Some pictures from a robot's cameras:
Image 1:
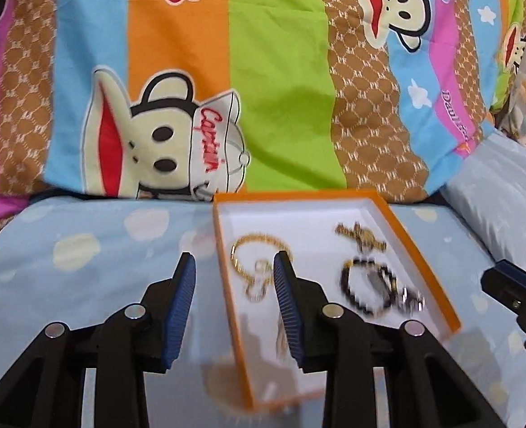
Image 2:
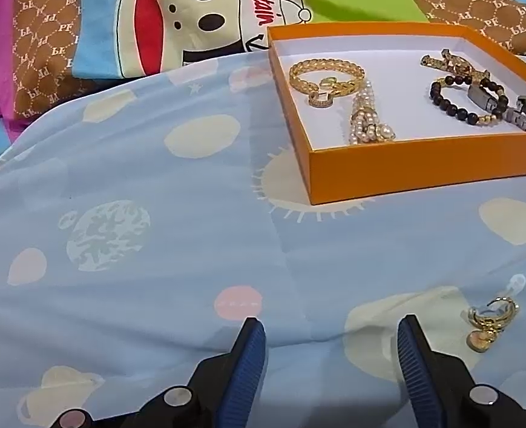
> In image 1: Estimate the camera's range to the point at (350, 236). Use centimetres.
30.5 cm
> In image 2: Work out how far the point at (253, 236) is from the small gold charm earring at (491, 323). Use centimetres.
11.1 cm
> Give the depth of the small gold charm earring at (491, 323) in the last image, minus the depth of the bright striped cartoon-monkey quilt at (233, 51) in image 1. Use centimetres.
-18.4 cm
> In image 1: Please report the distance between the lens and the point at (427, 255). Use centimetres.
30.4 cm
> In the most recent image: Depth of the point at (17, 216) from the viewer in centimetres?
21.2 cm
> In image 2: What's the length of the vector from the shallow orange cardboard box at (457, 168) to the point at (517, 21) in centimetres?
31.3 cm
